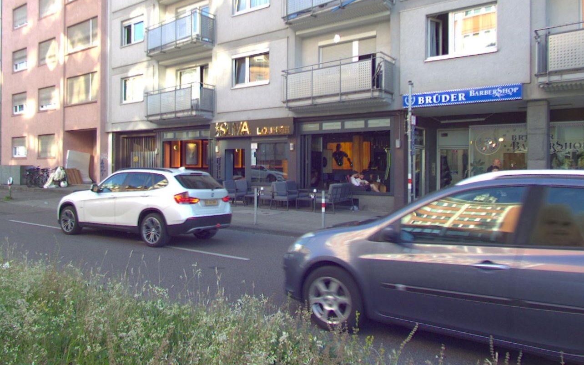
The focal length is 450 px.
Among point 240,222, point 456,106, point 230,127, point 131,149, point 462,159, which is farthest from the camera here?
point 131,149

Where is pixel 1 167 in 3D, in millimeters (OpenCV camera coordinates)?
(-19024, -899, 27644)

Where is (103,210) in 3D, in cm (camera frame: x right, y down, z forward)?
(-399, 58, 924)

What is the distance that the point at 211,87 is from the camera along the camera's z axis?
18.7 metres

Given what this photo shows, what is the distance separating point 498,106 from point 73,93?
20891 mm

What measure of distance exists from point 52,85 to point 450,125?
22351 mm

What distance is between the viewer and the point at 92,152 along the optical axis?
2591 cm

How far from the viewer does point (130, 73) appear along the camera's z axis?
21170 millimetres

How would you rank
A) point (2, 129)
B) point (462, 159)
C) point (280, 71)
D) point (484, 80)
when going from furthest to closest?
point (2, 129) > point (462, 159) > point (280, 71) > point (484, 80)

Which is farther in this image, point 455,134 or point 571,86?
point 455,134

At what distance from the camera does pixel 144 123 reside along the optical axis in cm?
2073

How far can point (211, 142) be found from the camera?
18.7m

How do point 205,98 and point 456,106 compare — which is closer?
point 456,106

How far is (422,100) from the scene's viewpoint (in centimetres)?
1364

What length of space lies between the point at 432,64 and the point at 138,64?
1372cm

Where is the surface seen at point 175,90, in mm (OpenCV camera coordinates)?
(-5375, -4095, 20224)

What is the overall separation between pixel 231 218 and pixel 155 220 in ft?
4.97

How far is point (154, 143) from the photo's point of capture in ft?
80.2

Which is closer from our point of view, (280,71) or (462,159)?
(280,71)

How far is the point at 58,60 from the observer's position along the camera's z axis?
25.2 metres

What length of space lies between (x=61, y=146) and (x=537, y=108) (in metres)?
22.7

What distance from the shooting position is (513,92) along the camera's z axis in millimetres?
12309

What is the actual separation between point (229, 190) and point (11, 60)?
28.3m
